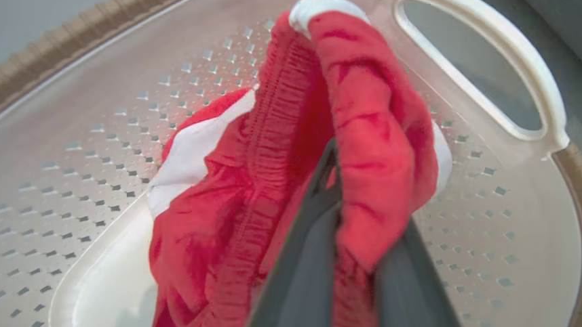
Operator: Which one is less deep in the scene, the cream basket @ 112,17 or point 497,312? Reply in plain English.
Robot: In the comparison between the cream basket @ 112,17 and point 497,312, the closer to the camera is the cream basket @ 112,17.
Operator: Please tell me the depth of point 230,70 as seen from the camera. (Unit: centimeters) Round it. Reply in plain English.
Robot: Looking through the camera, point 230,70 is about 20 cm away.
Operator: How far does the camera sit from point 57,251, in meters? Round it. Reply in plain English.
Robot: From the viewpoint of this photo, point 57,251 is 0.21 m away.
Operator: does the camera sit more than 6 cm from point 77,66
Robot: Yes.
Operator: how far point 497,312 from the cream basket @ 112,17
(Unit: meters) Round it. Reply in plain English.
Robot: The distance of point 497,312 from the cream basket @ 112,17 is about 0.24 m.
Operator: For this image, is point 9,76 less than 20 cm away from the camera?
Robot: Yes.
